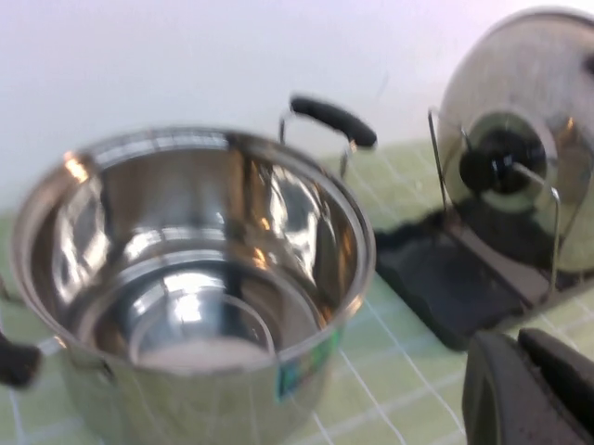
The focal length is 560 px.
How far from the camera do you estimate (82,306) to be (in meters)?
0.444

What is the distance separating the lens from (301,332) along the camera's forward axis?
481 millimetres

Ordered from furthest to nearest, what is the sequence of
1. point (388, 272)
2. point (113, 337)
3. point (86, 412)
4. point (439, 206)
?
point (439, 206), point (388, 272), point (113, 337), point (86, 412)

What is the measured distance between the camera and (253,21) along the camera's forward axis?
0.546 meters

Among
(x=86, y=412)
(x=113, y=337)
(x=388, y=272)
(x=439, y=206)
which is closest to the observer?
(x=86, y=412)

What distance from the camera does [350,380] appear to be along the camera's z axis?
1.543 ft

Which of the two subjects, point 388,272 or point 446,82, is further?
point 446,82

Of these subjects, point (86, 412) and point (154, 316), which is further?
point (154, 316)

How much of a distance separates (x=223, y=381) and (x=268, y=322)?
0.597 ft

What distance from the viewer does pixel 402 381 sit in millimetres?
472

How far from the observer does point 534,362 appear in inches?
3.78

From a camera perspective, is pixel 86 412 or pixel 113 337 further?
pixel 113 337

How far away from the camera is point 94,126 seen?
557mm

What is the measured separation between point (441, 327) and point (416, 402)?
79 millimetres

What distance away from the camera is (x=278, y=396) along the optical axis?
0.356 meters

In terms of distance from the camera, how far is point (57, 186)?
41.7 centimetres

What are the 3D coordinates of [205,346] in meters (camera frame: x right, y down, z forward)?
(-0.075, 0.099, 0.477)

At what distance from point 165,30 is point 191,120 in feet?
0.326

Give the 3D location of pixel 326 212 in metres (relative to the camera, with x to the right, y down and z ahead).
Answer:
(0.026, -0.014, 0.448)

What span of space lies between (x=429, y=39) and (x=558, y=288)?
0.308 m

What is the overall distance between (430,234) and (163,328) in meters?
0.306

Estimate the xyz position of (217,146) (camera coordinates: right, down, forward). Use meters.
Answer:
(-0.063, -0.071, 0.468)

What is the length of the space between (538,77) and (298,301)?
26.8cm
